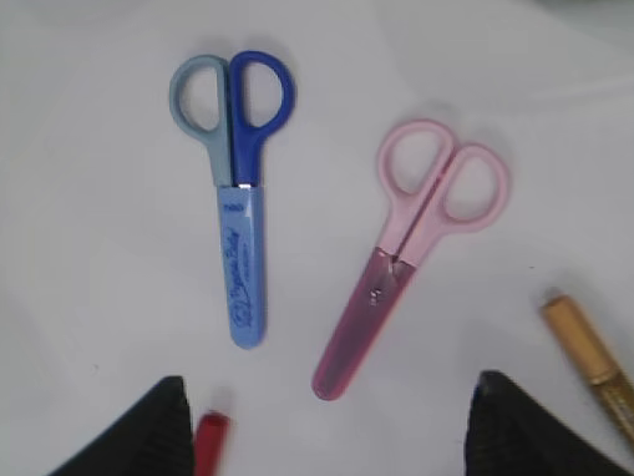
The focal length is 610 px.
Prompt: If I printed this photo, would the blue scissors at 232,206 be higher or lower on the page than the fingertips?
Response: higher

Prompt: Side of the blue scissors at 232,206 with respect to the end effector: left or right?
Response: left

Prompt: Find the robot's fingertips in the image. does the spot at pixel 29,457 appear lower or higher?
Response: lower

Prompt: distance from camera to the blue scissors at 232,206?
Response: about 25.6 centimeters

